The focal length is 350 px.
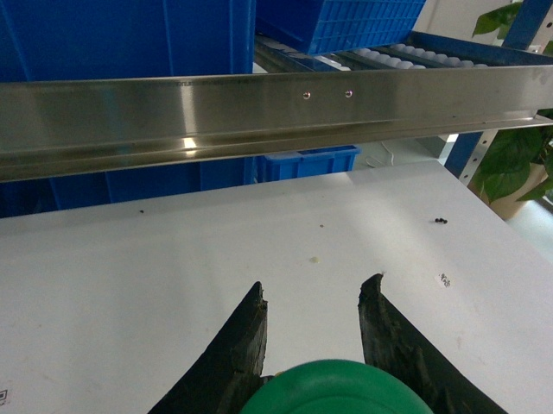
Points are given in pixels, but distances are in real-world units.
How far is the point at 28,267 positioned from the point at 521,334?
547mm

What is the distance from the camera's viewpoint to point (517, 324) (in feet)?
1.268

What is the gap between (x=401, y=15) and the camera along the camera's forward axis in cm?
81.2

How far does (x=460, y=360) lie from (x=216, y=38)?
41.9 centimetres

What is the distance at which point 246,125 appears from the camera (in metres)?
0.412

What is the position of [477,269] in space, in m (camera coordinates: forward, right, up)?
(0.441, 0.249, -0.070)

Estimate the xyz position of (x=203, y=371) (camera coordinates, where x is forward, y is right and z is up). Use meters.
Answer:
(0.065, -0.015, -0.030)

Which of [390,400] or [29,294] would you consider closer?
[390,400]

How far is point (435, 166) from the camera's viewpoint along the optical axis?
1.993ft

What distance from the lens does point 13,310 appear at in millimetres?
340

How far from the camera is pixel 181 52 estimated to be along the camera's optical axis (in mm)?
360

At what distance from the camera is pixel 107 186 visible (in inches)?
28.01

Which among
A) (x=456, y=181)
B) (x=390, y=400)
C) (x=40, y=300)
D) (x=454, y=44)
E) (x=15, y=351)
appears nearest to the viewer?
(x=390, y=400)

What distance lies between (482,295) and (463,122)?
0.941 ft

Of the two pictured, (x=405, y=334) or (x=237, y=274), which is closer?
(x=405, y=334)

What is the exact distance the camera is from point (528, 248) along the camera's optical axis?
47.9 cm

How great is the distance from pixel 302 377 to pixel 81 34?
378 millimetres

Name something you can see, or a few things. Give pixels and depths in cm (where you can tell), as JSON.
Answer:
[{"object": "steel rail", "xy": [259, 116]}, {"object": "green button", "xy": [338, 390], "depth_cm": 6.7}]
